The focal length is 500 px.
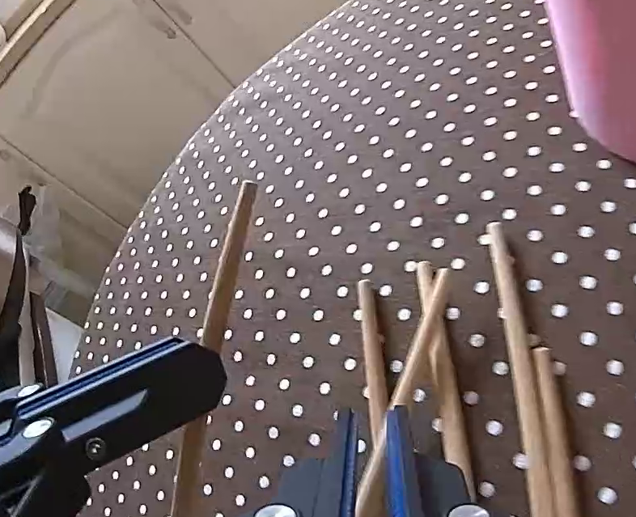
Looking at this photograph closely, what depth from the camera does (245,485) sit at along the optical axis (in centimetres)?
16.2

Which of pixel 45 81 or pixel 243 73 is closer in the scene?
pixel 45 81

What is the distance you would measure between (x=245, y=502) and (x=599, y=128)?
176 mm

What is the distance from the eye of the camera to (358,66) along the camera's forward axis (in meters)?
0.24

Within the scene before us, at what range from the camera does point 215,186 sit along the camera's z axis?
0.844 ft

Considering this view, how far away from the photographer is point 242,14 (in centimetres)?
104.7

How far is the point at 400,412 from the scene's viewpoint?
0.12 m

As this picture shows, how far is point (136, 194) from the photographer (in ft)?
3.83

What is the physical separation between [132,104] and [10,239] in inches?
20.59

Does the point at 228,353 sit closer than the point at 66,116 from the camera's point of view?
Yes

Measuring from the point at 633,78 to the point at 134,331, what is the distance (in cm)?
23.5

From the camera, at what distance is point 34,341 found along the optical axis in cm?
65.2

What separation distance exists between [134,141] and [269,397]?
1.05m

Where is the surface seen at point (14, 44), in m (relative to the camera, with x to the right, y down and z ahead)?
(-0.632, -0.444, 0.821)

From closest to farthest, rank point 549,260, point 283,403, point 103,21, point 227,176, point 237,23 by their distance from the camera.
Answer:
point 549,260
point 283,403
point 227,176
point 103,21
point 237,23

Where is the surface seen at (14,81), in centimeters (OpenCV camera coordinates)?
(-64.4, -37.8, 86.2)

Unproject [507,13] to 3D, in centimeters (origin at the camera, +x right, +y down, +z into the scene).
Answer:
(8.8, -12.1, 20.9)

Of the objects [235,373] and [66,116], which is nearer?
[235,373]

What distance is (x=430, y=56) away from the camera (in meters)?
0.22

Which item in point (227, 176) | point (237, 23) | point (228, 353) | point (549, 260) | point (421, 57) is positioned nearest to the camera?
point (549, 260)

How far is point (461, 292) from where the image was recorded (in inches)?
6.09

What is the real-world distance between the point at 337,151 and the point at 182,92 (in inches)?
38.89

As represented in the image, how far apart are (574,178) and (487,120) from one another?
0.150 feet
